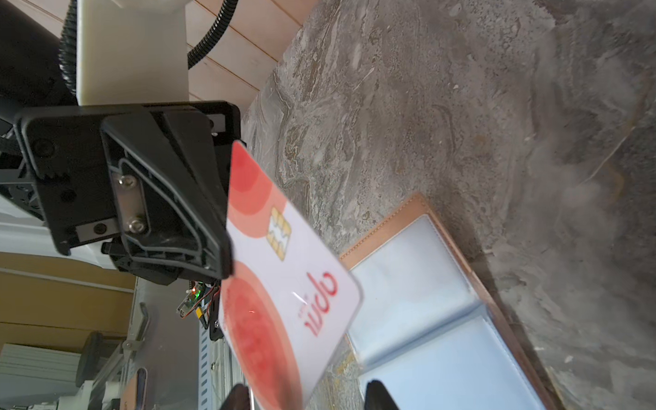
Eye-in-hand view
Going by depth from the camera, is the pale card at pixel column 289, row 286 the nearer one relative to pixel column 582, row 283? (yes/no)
yes

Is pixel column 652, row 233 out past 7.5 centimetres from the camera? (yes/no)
yes

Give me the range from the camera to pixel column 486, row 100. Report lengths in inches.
8.8 inches

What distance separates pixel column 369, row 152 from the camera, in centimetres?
29.5 centimetres

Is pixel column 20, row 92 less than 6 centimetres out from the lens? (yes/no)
no

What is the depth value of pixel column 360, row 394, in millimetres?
220 millimetres

